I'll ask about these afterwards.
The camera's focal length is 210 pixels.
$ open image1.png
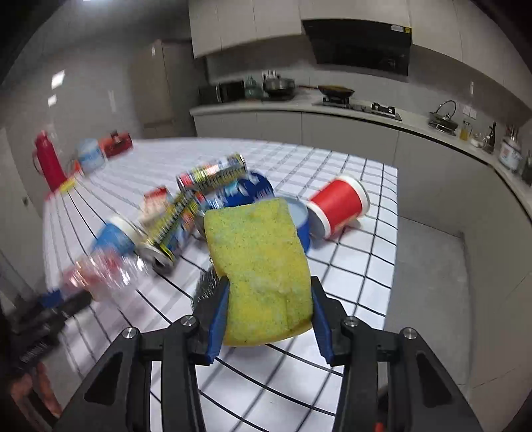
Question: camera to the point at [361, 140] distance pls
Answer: around 131.2 cm

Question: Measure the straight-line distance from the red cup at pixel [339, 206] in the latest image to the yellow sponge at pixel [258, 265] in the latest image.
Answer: around 16.3 cm

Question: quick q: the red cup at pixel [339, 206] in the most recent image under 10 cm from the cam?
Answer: no

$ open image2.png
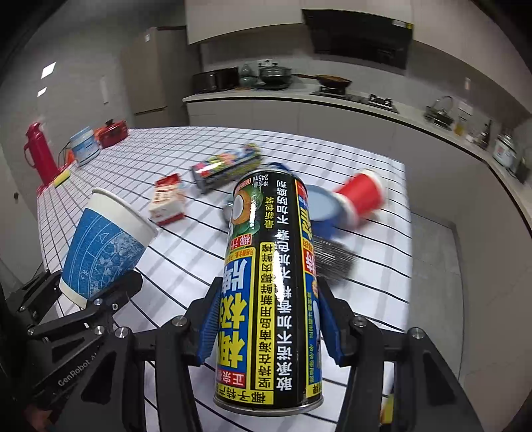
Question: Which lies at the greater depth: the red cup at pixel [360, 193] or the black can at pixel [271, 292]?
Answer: the red cup

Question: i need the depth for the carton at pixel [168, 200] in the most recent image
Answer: around 28.1 cm

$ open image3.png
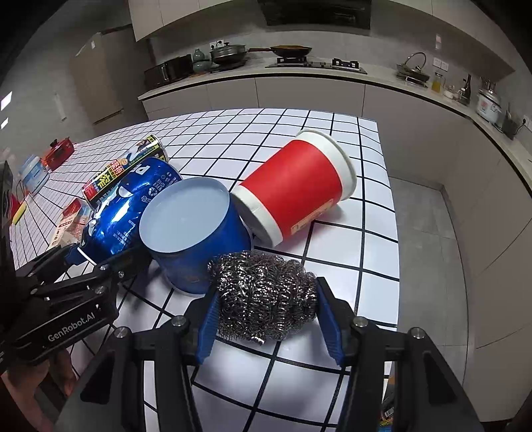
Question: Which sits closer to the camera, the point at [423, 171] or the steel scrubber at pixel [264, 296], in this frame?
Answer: the steel scrubber at pixel [264, 296]

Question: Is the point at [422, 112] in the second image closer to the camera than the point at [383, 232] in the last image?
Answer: no

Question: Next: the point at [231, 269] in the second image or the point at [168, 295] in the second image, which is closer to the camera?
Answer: the point at [231, 269] in the second image

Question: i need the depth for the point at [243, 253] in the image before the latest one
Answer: around 9.5 cm

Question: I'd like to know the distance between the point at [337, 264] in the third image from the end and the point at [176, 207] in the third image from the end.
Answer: around 22.3 cm

